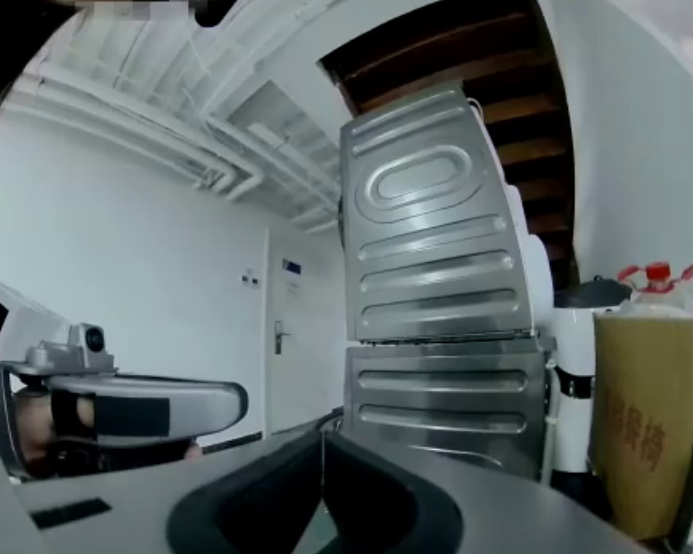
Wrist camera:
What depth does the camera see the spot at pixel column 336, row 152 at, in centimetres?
around 207.3cm
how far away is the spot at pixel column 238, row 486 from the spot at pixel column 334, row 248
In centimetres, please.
around 324.2cm
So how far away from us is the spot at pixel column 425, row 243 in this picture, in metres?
around 0.609m
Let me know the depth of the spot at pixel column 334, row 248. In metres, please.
around 3.258m
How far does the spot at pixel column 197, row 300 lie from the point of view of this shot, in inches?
around 63.0in
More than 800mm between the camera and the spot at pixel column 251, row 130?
yes
